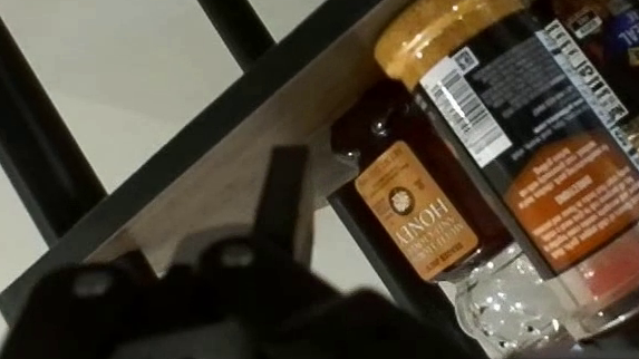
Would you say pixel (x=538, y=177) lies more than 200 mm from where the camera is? yes
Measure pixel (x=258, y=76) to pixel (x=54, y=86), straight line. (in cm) Pixel (x=258, y=76) and pixel (x=54, y=86) are 53.9 cm apart.
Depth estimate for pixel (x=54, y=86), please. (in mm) In camera coordinates, pixel (x=54, y=86) has a depth of 750 mm.
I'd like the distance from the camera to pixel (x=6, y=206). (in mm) Pixel (x=6, y=206) has a depth from the camera of 829 mm.
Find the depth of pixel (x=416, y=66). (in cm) Along the camera's viewing axis, pixel (x=416, y=66) is 26.3 cm out.
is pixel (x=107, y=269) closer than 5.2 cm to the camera no
